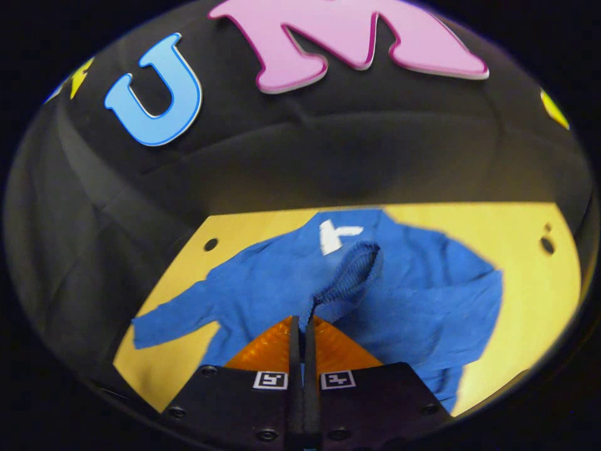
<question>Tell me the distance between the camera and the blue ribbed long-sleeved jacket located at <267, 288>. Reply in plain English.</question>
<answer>The z-distance from the camera to the blue ribbed long-sleeved jacket located at <267, 288> is 35.0 cm.</answer>
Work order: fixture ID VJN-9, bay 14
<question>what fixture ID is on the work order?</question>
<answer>The fixture ID is VJN-9.</answer>
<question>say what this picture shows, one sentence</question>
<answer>A fisheye view past a gripper's two fingers, showing a blue long-sleeved garment spread on a light wood-look surface in front of a dark cloth backdrop with big colored letters.</answer>
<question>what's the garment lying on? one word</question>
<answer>Table</answer>
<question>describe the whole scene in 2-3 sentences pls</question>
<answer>A blue long-sleeved garment with a white tag near the neck is laid out on a pale yellow wood-look tabletop, with one sleeve out to the left. A gripper with black and orange fingers and small square markers reaches in from the bottom. Behind the table is black fabric with a blue U, a large pink letter and some partly visible yellow shapes.</answer>
